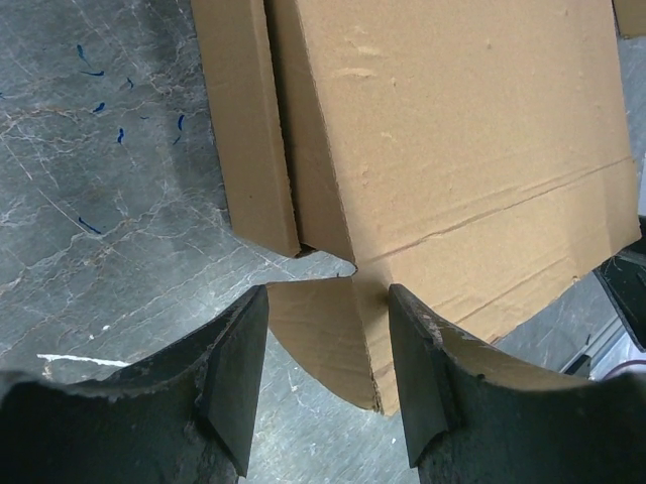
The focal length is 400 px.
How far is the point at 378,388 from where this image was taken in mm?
143

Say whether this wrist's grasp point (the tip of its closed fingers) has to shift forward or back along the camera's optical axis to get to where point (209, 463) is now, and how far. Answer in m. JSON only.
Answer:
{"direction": "back", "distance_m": 0.071}

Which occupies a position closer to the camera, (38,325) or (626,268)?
(38,325)

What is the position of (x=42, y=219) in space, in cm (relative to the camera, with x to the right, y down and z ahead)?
(-12.0, -0.9, 16.4)

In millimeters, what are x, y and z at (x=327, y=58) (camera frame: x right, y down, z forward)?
(-1, -61, 130)

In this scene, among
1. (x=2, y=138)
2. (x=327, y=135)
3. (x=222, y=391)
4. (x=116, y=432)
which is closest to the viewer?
(x=116, y=432)

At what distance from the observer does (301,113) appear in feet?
0.44

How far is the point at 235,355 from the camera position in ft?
0.32

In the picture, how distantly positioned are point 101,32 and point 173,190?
0.07 metres

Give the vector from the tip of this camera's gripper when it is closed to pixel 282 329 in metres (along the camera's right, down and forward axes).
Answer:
(-0.023, 0.028, 0.062)

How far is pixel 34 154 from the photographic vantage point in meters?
0.16

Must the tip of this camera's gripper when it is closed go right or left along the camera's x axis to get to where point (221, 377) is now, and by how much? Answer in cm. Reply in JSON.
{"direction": "left", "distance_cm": 2.1}

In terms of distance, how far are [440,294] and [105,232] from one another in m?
0.15

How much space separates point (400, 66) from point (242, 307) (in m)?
0.11

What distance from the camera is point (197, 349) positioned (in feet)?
0.29

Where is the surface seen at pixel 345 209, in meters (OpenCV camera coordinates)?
(0.006, -0.011, 0.133)

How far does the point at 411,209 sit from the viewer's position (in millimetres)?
152

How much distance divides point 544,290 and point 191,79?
0.21 m

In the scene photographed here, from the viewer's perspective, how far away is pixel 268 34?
0.14 metres

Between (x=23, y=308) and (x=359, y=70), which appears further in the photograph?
(x=23, y=308)

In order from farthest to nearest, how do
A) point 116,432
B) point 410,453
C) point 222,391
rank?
1. point 410,453
2. point 222,391
3. point 116,432

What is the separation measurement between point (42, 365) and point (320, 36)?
18.2 cm

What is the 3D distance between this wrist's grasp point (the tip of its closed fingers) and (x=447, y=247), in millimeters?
57

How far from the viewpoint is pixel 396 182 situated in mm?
148

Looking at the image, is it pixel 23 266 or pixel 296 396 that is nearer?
pixel 23 266

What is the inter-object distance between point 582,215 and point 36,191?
0.28 metres

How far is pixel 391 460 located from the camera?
0.35 m
